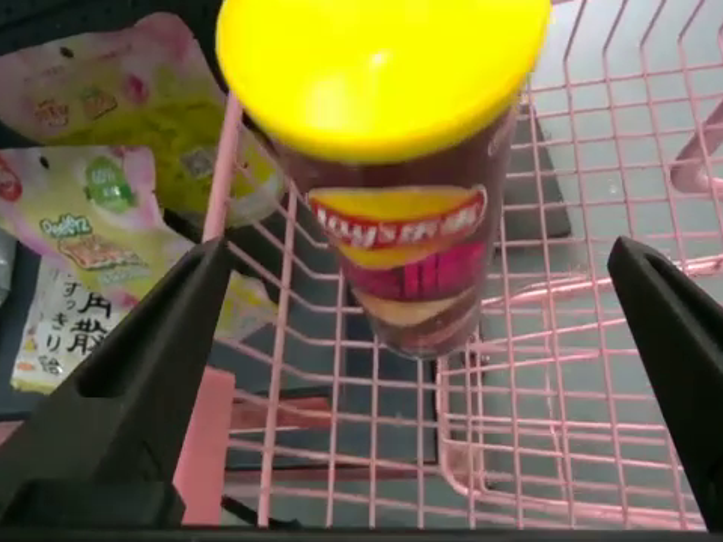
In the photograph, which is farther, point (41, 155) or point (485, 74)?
point (41, 155)

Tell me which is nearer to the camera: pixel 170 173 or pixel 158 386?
pixel 158 386

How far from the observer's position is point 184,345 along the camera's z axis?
9.5cm

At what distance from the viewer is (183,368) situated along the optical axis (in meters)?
0.095

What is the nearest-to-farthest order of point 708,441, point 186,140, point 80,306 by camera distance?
point 708,441, point 186,140, point 80,306

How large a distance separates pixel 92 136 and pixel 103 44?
71 millimetres

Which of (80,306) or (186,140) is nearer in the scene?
(186,140)

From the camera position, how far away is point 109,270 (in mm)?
370

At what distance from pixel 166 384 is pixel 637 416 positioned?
2.662ft

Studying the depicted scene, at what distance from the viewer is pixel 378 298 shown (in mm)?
187

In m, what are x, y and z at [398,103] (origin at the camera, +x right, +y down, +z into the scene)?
(0.007, -0.031, 0.092)

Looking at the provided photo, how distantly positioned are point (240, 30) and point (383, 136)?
0.039 metres

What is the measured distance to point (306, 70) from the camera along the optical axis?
0.315 ft

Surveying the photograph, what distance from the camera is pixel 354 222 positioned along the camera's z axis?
0.129m

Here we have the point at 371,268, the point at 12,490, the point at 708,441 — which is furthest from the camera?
the point at 371,268

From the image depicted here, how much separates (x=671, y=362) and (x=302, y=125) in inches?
3.35

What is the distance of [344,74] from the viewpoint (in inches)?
3.72

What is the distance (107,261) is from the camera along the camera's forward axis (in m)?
0.360

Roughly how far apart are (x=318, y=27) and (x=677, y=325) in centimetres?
9.1

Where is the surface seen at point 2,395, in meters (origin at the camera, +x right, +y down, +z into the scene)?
(-0.363, 0.126, 0.511)

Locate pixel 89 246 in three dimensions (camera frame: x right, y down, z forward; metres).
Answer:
(-0.185, -0.017, 0.343)

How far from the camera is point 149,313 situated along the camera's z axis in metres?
0.094
